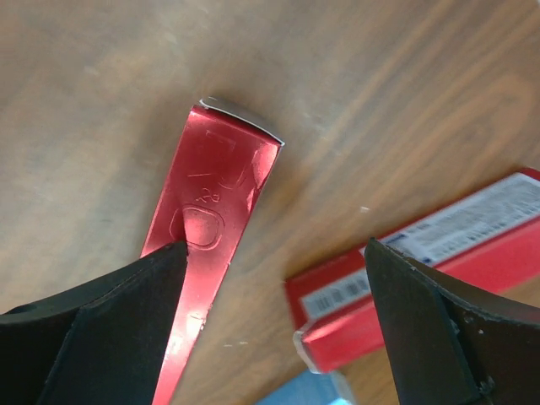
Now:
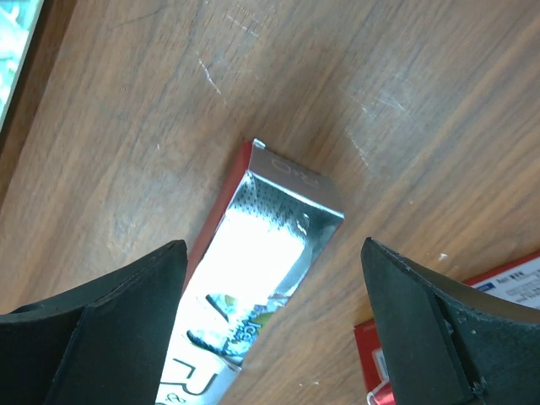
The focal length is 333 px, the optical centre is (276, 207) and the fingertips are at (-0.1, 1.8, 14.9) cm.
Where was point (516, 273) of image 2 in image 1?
[423, 225]
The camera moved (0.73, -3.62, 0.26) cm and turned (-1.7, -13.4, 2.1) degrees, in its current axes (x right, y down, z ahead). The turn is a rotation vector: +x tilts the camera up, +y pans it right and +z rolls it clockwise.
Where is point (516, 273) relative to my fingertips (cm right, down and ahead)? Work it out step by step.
Same point in image 1: (423, 225)
Lens distortion: small
Without the rotation = (423, 225) rotated by (1.7, 13.4, -2.1) degrees = (529, 209)
Shift in y = 209 - 273 = -64 px
Pixels from centre = 209 - 207 = 2 px
Depth = (focal length * move down - pixels from centre * move ahead) / shift = (333 * (-3.62) - 2 * 0.26) / (-64) = (-1205.46 - 0.52) / (-64) = -1205.98 / (-64) = 18.8 cm
Right of the camera ~ 13.7 cm
Down from the camera ~ 3.8 cm
Offset = (right, down, depth) - fingertips = (13.7, 3.8, 18.8) - (-0.1, 1.8, 14.9) = (13.8, 2.0, 3.9) cm
Would the fingertips close on that exact spot? no
